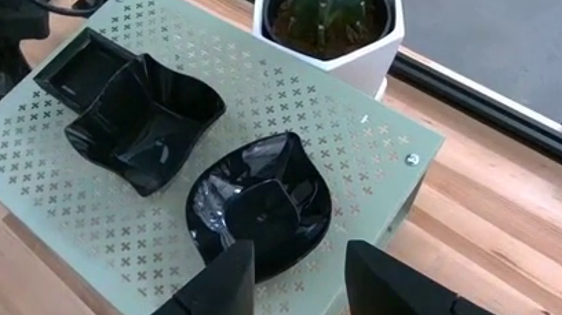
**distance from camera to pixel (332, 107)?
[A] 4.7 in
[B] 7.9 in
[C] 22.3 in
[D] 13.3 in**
D

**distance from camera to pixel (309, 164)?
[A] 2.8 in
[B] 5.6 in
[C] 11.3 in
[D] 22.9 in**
C

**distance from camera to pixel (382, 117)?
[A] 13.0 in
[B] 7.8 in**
A

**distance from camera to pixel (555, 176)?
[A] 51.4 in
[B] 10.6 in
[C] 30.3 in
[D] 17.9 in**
D

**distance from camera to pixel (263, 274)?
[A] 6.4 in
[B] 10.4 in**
B

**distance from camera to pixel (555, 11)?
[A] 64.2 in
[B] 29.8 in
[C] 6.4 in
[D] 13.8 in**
A

